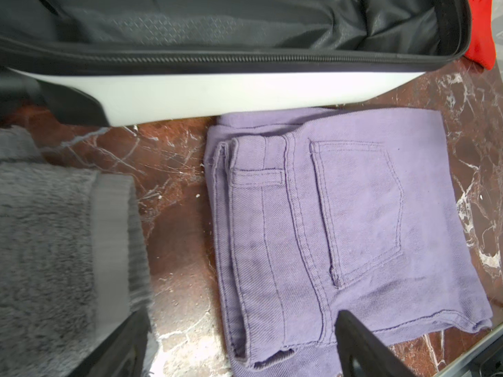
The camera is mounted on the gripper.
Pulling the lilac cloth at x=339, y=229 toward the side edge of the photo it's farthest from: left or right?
left
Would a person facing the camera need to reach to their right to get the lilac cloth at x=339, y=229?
no
